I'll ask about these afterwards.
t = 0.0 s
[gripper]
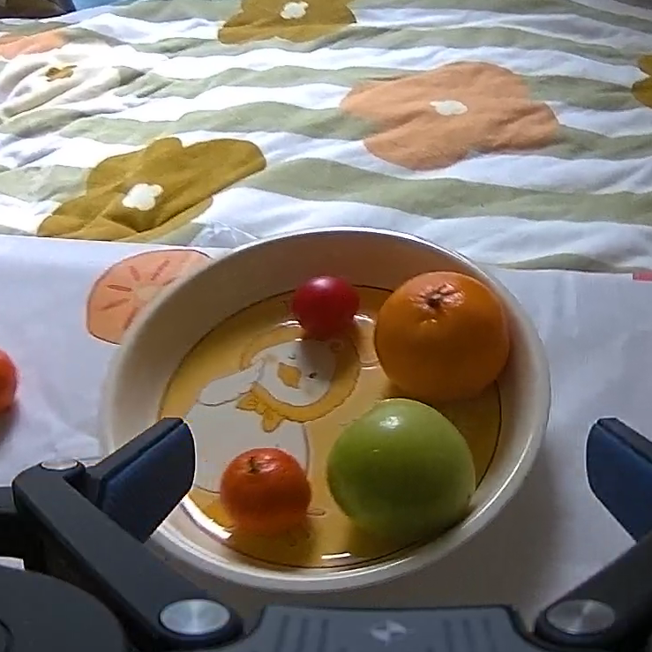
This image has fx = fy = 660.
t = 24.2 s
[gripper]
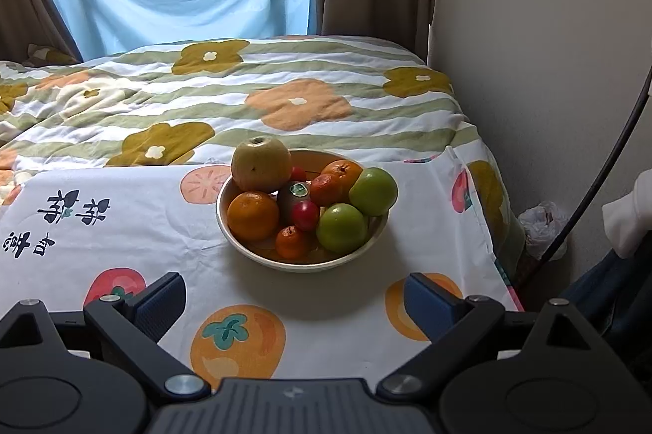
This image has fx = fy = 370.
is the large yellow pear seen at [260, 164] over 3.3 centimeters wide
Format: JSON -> {"estimate": true}
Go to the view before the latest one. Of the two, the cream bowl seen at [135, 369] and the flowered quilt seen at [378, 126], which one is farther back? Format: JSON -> {"estimate": "flowered quilt"}
